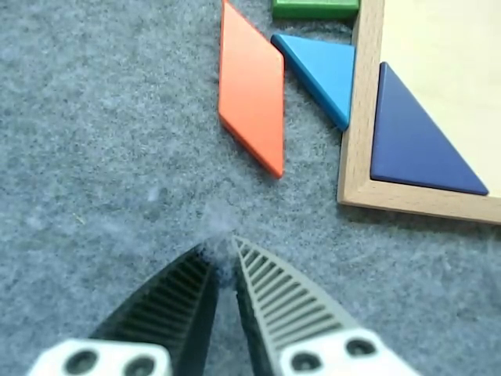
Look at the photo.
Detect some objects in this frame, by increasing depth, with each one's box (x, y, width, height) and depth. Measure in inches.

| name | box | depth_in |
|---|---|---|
| orange parallelogram block | [218, 0, 66, 178] | 5.3 |
| dark blue triangle block | [370, 63, 118, 132] | 5.3 |
| dark blue triangle block | [271, 34, 84, 97] | 5.5 |
| wooden tray | [337, 0, 164, 223] | 5.9 |

